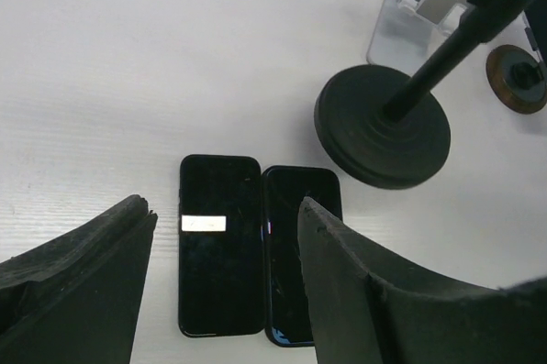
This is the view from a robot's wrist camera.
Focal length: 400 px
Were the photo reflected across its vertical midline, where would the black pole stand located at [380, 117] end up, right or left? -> left
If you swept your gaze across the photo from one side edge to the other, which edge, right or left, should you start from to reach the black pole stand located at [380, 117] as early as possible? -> right
